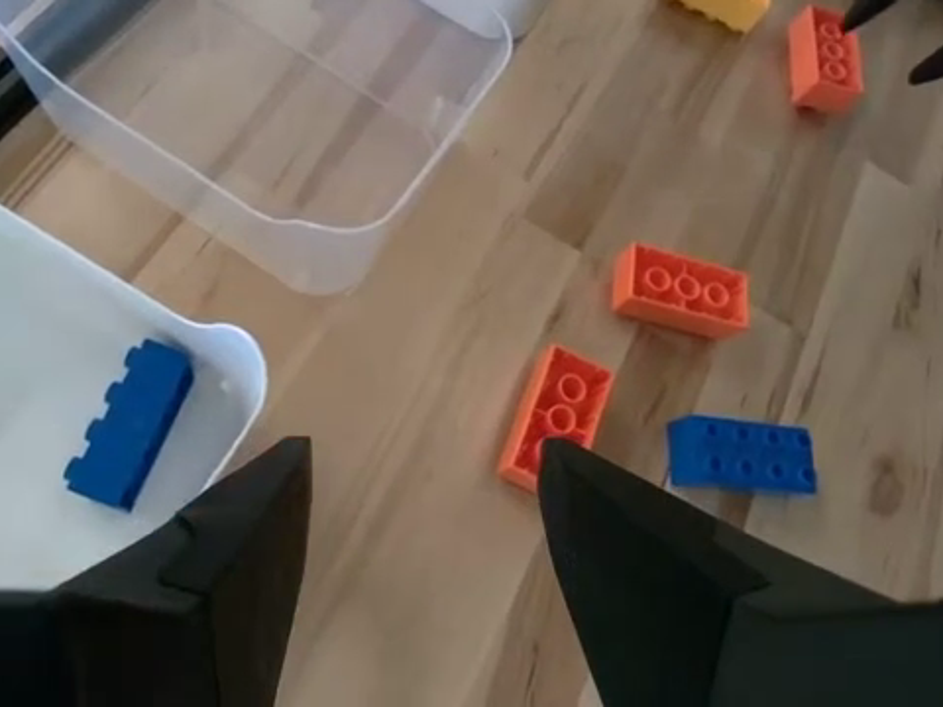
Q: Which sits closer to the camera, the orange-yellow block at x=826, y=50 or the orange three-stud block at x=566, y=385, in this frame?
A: the orange three-stud block
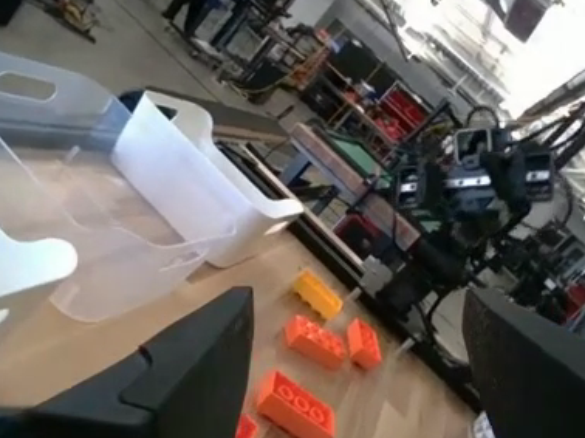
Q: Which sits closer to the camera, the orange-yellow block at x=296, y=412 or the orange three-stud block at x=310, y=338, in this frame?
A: the orange-yellow block
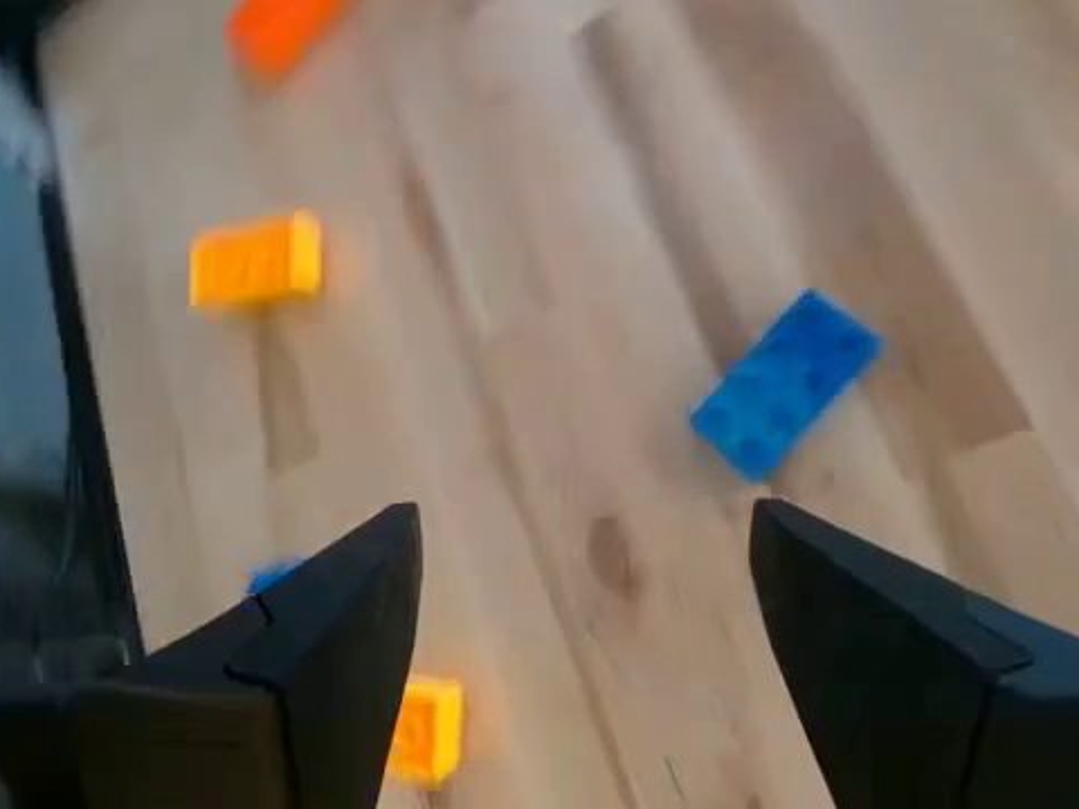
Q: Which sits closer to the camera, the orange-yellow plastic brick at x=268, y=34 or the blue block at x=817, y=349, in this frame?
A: the blue block
